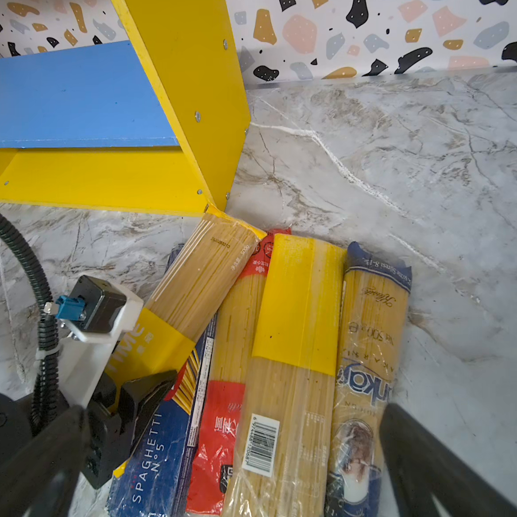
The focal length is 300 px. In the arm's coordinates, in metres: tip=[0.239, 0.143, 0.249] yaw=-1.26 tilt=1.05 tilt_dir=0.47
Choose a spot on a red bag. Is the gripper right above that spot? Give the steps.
Red bag: pixel (226, 429)
Spot straight below the gripper: (292, 437)
Gap right in the picture ≈ -0.061 m
Gap up in the picture ≈ 0.008 m
Picture right, in the arm's axes = (cos(yaw), sin(yaw)) = (cos(-1.26), sin(-1.26)) = (0.306, -0.952)
Picture up, in the arm's axes = (-sin(yaw), cos(yaw)) = (0.952, 0.306)
Move = gap right * picture right + gap up * picture up = -0.061 * (0.306, -0.952) + 0.008 * (0.952, 0.306) = (-0.011, 0.061) m
Target = tip + move = (0.239, 0.143) + (-0.011, 0.061) = (0.228, 0.204) m
Length of the move = sqrt((-0.011)^2 + 0.061^2) = 0.062 m
Lined up (within 0.02 m)? 0.062 >= 0.02, so no
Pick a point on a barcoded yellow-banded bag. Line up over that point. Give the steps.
Barcoded yellow-banded bag: pixel (295, 309)
Spot straight below the gripper: (292, 437)
Gap right in the picture ≈ 0.013 m
Gap up in the picture ≈ 0.106 m
Picture right, in the arm's axes = (cos(yaw), sin(yaw)) = (cos(-1.26), sin(-1.26)) = (0.306, -0.952)
Picture up, in the arm's axes = (-sin(yaw), cos(yaw)) = (0.952, 0.306)
Move = gap right * picture right + gap up * picture up = 0.013 * (0.306, -0.952) + 0.106 * (0.952, 0.306) = (0.105, 0.020) m
Target = tip + move = (0.239, 0.143) + (0.105, 0.020) = (0.344, 0.163) m
Length of the move = sqrt(0.105^2 + 0.020^2) = 0.107 m
Already lined up (within 0.02 m)? 0.107 >= 0.02, so no
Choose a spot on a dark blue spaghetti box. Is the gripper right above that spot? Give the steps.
Dark blue spaghetti box: pixel (156, 451)
Spot straight below the gripper: (292, 437)
Gap right in the picture ≈ -0.131 m
Gap up in the picture ≈ -0.007 m
Picture right, in the arm's axes = (cos(yaw), sin(yaw)) = (cos(-1.26), sin(-1.26)) = (0.306, -0.952)
Picture up, in the arm's axes = (-sin(yaw), cos(yaw)) = (0.952, 0.306)
Move = gap right * picture right + gap up * picture up = -0.131 * (0.306, -0.952) + (-0.007) * (0.952, 0.306) = (-0.047, 0.123) m
Target = tip + move = (0.239, 0.143) + (-0.047, 0.123) = (0.192, 0.266) m
Length of the move = sqrt((-0.047)^2 + 0.123^2) = 0.132 m
Lined up (within 0.02 m)? 0.132 >= 0.02, so no
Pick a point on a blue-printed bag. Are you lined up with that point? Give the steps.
Blue-printed bag: pixel (368, 355)
Spot straight below the gripper: (292, 437)
Gap right in the picture ≈ 0.074 m
Gap up in the picture ≈ 0.061 m
Picture right, in the arm's axes = (cos(yaw), sin(yaw)) = (cos(-1.26), sin(-1.26)) = (0.306, -0.952)
Picture up, in the arm's axes = (-sin(yaw), cos(yaw)) = (0.952, 0.306)
Move = gap right * picture right + gap up * picture up = 0.074 * (0.306, -0.952) + 0.061 * (0.952, 0.306) = (0.081, -0.052) m
Target = tip + move = (0.239, 0.143) + (0.081, -0.052) = (0.320, 0.091) m
Length of the move = sqrt(0.081^2 + (-0.052)^2) = 0.096 m
Lined up (within 0.02 m)? 0.096 >= 0.02, so no
